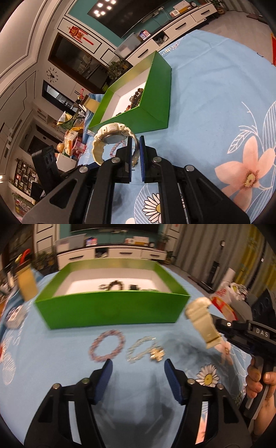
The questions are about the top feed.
Which one is closer up, the green box at (155,106) or the cream watch at (110,136)? Answer in a sentence.
Between the green box at (155,106) and the cream watch at (110,136), the one closer to the camera is the cream watch.
The blue flower-print tablecloth at (215,96): more than 25 centimeters from the lens or not?
No
Quick sanity check: the spot at pixel (176,66) more than 20 centimeters out from the camera?
Yes
Determine whether the spot at pixel (134,78) or the spot at pixel (216,46) is closer to the camera. Answer in a sentence.
Between the spot at pixel (216,46) and the spot at pixel (134,78), the nearer to the camera turns out to be the spot at pixel (216,46).
What depth does the camera see the spot at pixel (171,140) at? Answer in a sentence.
The photo places the spot at pixel (171,140) at a depth of 16.6 centimeters.
Find the distance between the spot at pixel (55,138) and the camera. Answer in a sentence.
The camera is separated from the spot at pixel (55,138) by 366.2 centimeters.
Depth estimate for the spot at pixel (69,81), please. Answer in a sentence.
The estimated depth of the spot at pixel (69,81) from the camera is 243.3 centimeters.
